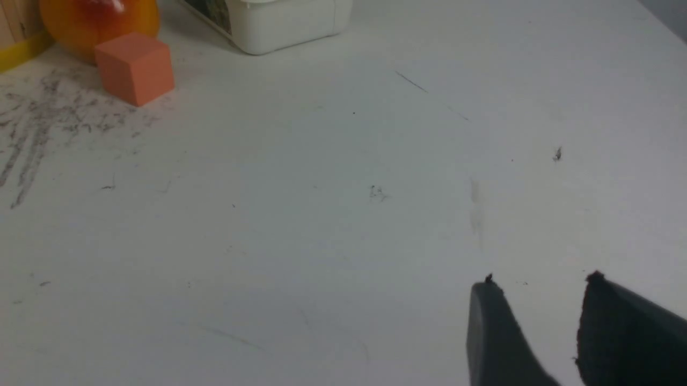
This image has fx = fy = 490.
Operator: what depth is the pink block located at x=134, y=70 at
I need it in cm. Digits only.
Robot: 32.3
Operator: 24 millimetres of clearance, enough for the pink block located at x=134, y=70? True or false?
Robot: false
